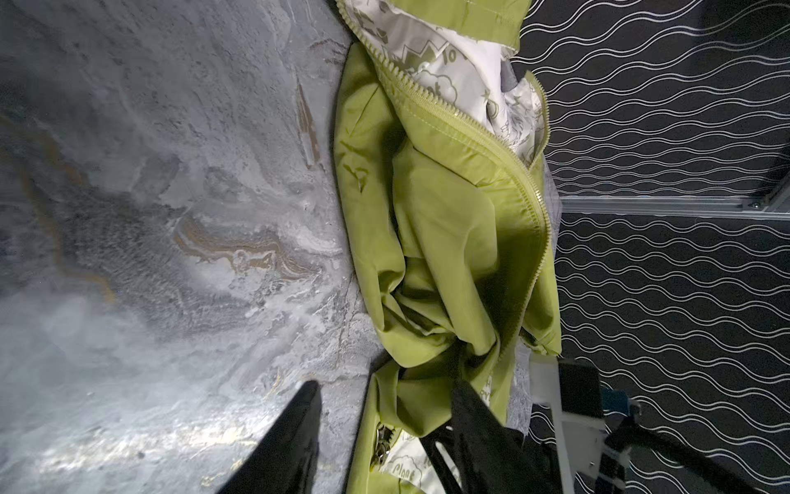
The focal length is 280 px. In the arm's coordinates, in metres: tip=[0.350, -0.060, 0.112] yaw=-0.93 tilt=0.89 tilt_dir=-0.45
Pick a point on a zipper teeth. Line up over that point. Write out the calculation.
Zipper teeth: at (385, 62)
Where the gripper would land: (256, 313)
Error right in the image ≈ 0.064 m
Error up in the image ≈ 0.139 m
Image right, in the arm's axes = (cos(yaw), sin(yaw)) = (cos(-0.93), sin(-0.93)) = (0.598, -0.802)
Image up, in the arm's axes = (-sin(yaw), cos(yaw)) = (0.802, 0.598)
Move = error right × image right + error up × image up = 0.064 × (0.598, -0.802) + 0.139 × (0.802, 0.598) = (0.150, 0.032) m
Goal = tip + move = (0.350, -0.060) + (0.150, 0.032) = (0.500, -0.028) m
Distance to move = √(0.150² + 0.032²) = 0.153 m
Lined up before the move (within 0.02 m)? 0.153 ≥ 0.02, so no
